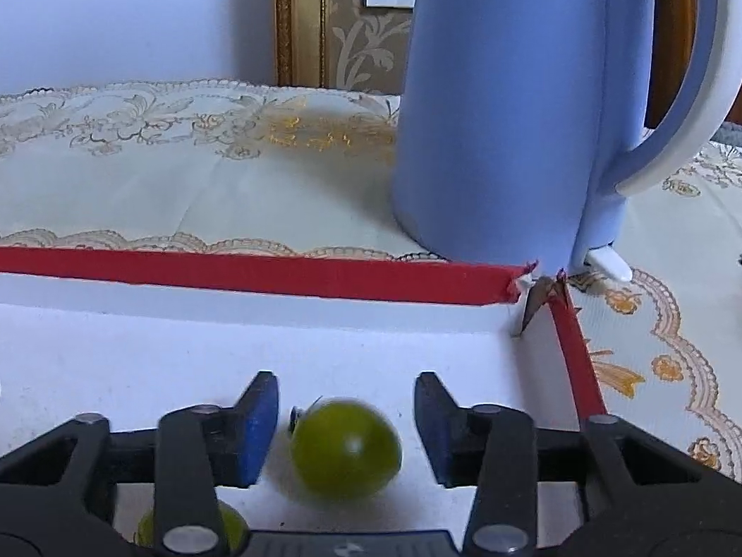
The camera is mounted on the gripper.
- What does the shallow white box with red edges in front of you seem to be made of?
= cardboard
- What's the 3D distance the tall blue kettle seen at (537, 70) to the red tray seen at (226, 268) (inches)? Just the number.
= 6.5
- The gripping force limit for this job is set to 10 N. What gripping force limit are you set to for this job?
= 10 N
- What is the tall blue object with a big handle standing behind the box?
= a kettle or jug
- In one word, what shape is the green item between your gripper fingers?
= round
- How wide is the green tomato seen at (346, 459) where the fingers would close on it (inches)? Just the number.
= 1.2
